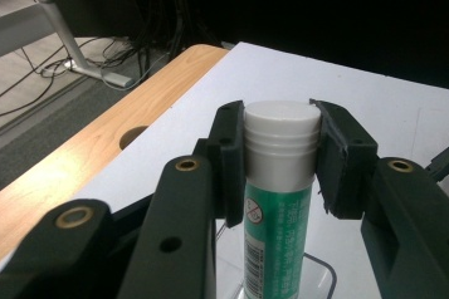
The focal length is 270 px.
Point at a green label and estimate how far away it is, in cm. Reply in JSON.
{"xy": [276, 211], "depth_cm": 9.6}
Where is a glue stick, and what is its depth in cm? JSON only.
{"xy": [281, 122], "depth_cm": 8.6}
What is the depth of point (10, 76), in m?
1.53
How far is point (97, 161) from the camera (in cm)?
33.1
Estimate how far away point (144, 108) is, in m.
0.40
